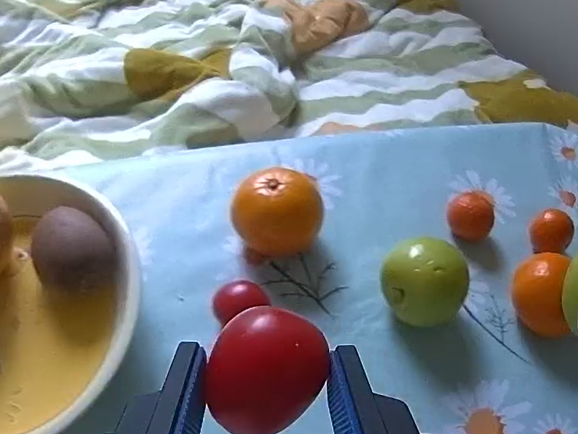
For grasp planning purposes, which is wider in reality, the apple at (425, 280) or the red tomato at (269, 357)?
The apple.
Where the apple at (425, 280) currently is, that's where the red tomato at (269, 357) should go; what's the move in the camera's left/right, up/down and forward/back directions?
Right by 8.7 centimetres, up by 0.4 centimetres, forward by 14.6 centimetres.
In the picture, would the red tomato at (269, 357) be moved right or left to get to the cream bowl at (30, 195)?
Left.
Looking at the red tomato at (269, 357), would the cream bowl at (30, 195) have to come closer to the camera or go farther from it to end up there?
Closer.
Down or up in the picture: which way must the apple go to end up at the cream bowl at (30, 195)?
Up.
